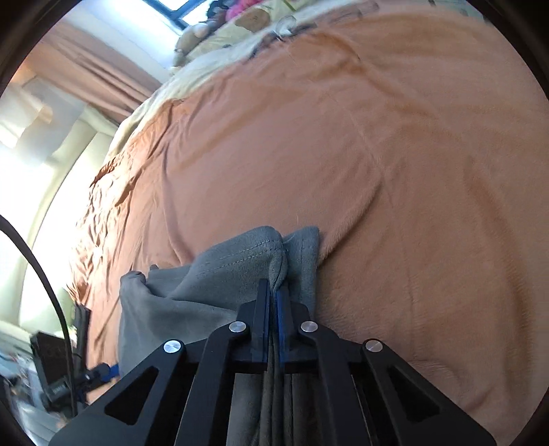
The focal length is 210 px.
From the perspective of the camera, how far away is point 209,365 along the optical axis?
63 millimetres

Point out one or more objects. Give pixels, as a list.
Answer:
- orange fleece blanket [377, 154]
- sunlit window [171, 10]

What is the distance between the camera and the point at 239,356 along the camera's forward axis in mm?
73

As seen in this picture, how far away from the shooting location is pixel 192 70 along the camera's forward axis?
66.7cm

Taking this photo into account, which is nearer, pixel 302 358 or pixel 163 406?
pixel 163 406

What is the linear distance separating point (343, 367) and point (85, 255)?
1.013m

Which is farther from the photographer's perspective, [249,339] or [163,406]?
[249,339]

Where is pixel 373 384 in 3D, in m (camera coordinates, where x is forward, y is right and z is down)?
(0.055, 0.032, 0.050)

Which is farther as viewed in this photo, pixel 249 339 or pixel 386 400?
pixel 249 339

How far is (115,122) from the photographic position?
119.4 cm

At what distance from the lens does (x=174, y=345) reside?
7.0 cm

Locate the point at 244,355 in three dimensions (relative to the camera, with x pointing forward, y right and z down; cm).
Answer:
(7.4, -1.2, 4.6)

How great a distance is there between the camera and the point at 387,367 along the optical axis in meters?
0.059

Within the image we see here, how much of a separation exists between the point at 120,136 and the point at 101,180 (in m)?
0.245

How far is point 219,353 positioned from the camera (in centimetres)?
6.9

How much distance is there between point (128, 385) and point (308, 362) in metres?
0.066

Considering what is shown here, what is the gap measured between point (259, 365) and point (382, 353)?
46 mm

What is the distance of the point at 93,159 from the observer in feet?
3.582
